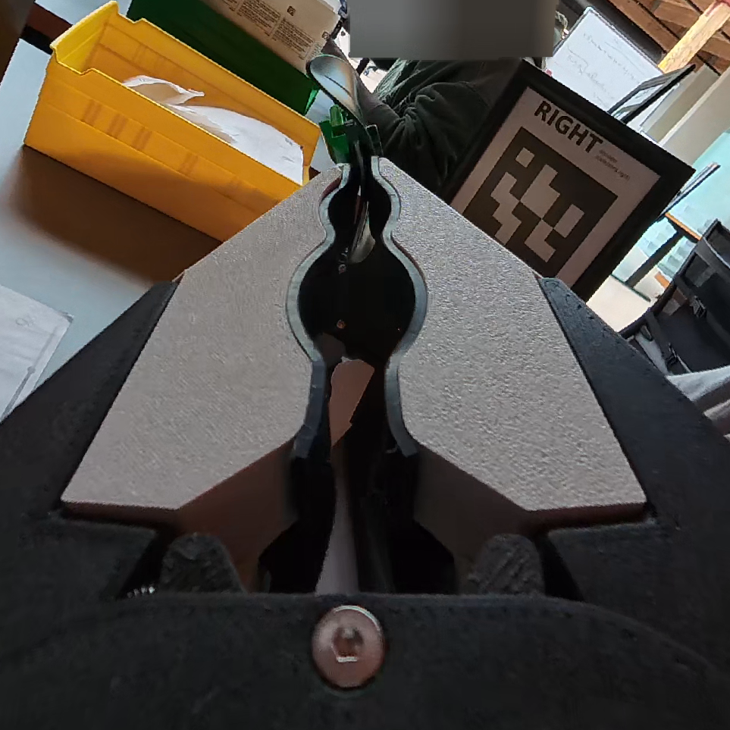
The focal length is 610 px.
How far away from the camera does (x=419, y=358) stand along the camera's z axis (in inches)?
3.32

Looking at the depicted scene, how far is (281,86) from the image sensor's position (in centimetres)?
81.0

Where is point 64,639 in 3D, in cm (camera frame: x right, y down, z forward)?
(-2.5, 2.1, 5.8)

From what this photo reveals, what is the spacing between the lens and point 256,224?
0.349 ft

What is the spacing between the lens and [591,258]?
69.7 centimetres

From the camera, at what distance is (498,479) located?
0.072 metres

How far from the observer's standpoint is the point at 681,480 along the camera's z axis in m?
0.071

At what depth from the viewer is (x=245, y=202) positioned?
0.575 metres

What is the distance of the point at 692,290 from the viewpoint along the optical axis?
1902 millimetres

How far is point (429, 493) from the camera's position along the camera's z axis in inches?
2.98

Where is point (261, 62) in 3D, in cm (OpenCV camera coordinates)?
(-14.6, -43.6, 79.1)

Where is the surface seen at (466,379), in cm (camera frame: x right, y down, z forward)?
(1.3, 0.0, 8.2)
